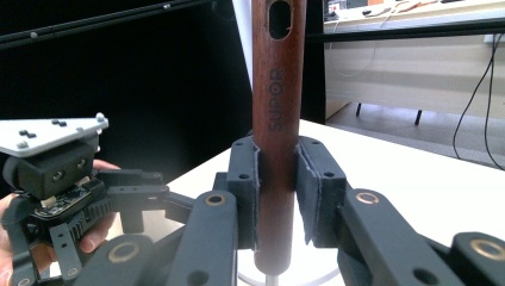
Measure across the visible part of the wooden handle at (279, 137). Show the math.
True span ~ 1.7 cm
Edges: (253, 137), (297, 137)
Apparent span = 297 - 253 = 44 px
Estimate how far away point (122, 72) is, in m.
0.942
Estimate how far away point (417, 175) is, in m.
0.418
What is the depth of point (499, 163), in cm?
125.0
